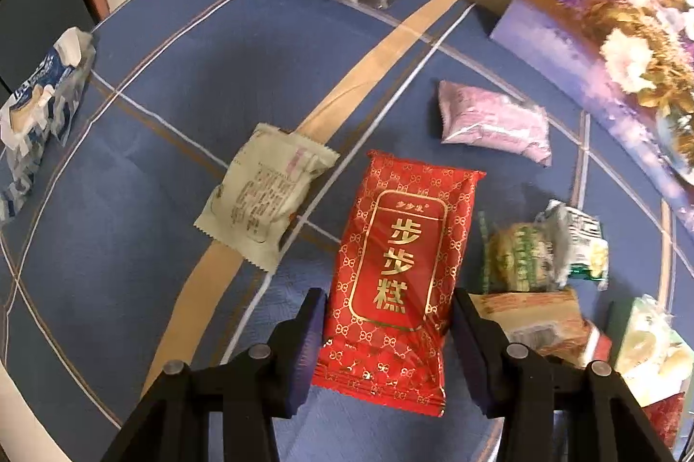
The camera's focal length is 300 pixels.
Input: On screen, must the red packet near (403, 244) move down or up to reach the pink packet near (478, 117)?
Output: Up
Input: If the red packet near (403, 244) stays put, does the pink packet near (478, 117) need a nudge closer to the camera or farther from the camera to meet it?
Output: Closer
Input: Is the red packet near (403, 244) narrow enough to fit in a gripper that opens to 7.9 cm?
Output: Yes
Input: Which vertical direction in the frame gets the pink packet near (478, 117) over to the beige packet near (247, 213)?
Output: Down
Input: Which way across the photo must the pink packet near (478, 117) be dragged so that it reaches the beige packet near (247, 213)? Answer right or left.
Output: Left
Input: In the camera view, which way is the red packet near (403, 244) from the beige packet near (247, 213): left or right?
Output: Right
